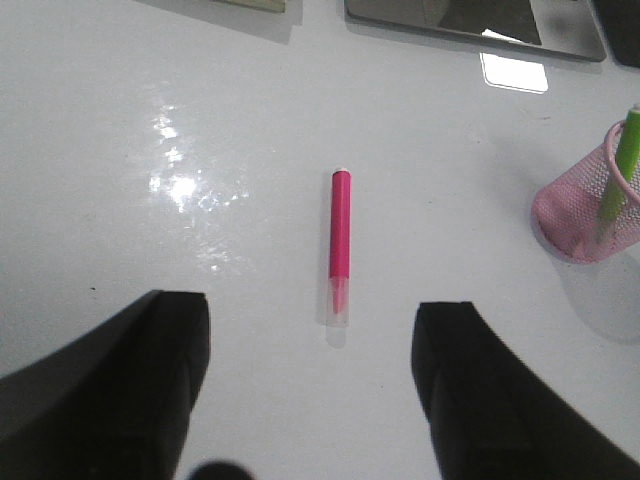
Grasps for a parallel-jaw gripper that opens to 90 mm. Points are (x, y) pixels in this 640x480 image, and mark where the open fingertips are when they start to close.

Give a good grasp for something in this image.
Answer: [[316, 240], [359, 246]]

